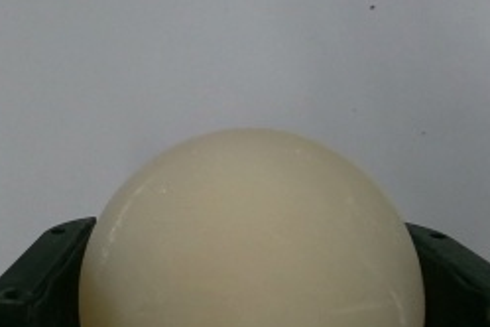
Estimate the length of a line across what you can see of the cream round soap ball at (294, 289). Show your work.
Actual span ≈ 6.3 cm
Edges: (81, 289), (422, 289)
Span in pixels = 422 - 81 = 341 px
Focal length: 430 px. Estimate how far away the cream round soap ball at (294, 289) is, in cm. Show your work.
Distance = focal length * actual span / span in pixels = 430 * 6.3 / 341 = 7.9 cm
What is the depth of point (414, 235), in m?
0.087
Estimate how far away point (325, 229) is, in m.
0.075
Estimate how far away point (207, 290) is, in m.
0.074
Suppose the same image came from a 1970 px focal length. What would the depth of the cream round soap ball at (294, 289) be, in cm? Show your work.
Distance = focal length * actual span / span in pixels = 1970 * 6.3 / 341 = 36.4 cm
